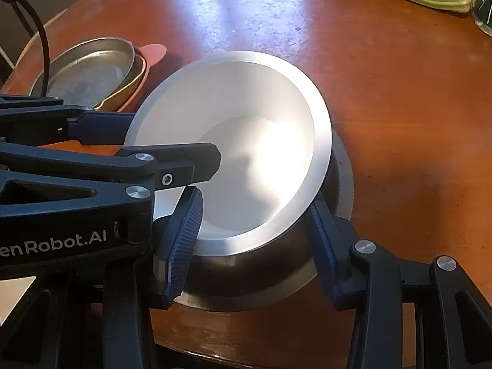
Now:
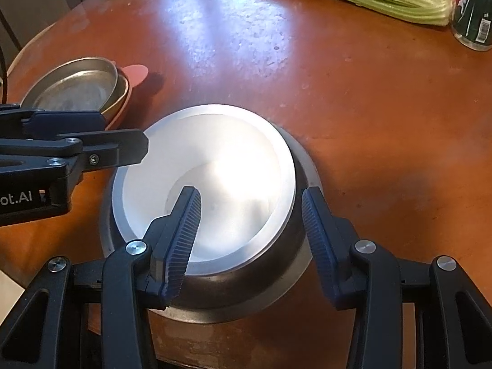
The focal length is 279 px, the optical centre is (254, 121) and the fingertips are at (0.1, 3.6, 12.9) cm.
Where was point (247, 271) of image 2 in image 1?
[270, 252]
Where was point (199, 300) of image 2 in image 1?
[216, 286]
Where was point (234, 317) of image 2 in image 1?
[254, 306]
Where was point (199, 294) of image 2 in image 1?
[216, 279]
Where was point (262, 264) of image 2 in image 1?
[286, 247]
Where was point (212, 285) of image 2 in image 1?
[230, 270]
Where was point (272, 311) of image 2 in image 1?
[296, 298]
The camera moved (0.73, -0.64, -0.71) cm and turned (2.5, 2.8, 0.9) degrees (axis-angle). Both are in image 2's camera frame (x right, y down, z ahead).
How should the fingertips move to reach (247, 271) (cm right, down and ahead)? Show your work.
In image 1: (270, 252)
Lens distortion: too large to triangulate
Estimated depth ≈ 12.7 cm
Right of the camera ≈ -0.3 cm
Down from the camera ≈ 7.6 cm
From the fingertips = (right, down, depth) - fingertips = (-0.3, 7.6, 12.7) - (0.1, 3.6, 12.9) = (-0.4, 4.0, -0.2) cm
Between the fingers? no
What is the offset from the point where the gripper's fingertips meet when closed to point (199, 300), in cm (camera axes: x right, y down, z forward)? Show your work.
In image 1: (216, 286)
Lens distortion: too large to triangulate
Estimated depth ≈ 12.3 cm
Right of the camera ≈ -2.9 cm
Down from the camera ≈ 9.4 cm
From the fingertips = (right, down, depth) - fingertips = (-2.9, 9.4, 12.3) - (0.1, 3.6, 12.9) = (-3.0, 5.8, -0.6) cm
Between the fingers? no
